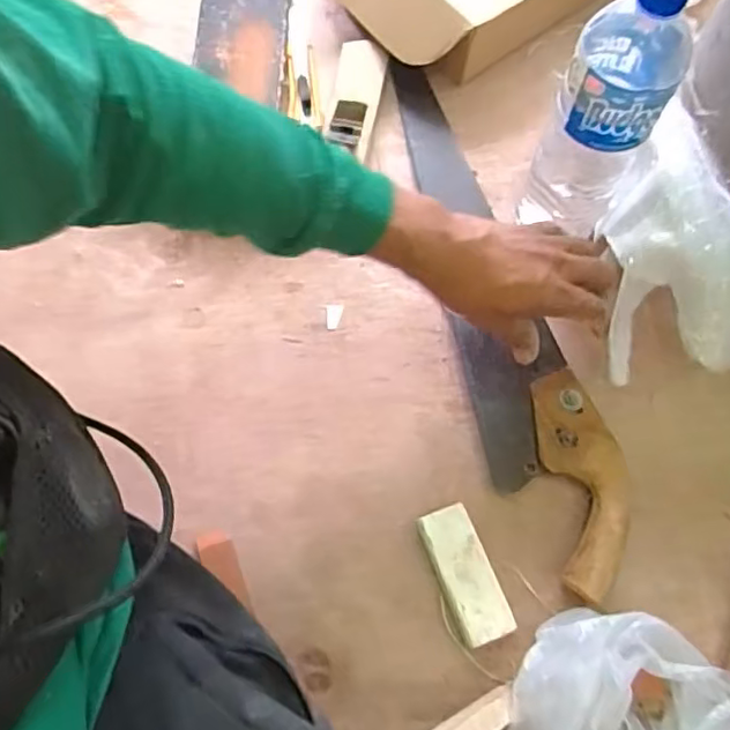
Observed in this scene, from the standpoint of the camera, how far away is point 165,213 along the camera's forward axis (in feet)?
1.291

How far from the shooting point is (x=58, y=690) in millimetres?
318

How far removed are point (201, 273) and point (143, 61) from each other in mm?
290

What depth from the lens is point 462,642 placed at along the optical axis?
0.513 metres

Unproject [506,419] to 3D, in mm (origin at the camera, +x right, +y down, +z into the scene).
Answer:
(119, 46, 574)

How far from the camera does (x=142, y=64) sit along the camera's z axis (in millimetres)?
343

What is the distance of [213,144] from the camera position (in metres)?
0.371

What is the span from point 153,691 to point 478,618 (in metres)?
0.246

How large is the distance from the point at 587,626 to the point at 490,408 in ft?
0.618

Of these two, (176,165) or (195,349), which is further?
(195,349)

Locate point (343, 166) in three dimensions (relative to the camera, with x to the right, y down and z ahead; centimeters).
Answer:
(-1.3, -12.2, 42.0)

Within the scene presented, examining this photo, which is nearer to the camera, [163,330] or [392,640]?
[392,640]

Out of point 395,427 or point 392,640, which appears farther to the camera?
point 395,427

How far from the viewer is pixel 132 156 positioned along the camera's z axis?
0.352 metres

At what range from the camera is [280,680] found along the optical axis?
1.308 ft

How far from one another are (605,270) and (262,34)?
439 millimetres

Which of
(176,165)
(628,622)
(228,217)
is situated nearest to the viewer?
(176,165)

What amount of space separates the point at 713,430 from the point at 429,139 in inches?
14.80

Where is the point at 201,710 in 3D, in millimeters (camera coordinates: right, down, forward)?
(-87, 184, 364)

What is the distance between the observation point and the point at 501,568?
1.773 feet

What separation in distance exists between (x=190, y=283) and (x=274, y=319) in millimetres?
85

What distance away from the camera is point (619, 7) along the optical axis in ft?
1.446

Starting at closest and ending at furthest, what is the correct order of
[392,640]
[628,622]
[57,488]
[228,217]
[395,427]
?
[57,488] < [228,217] < [628,622] < [392,640] < [395,427]
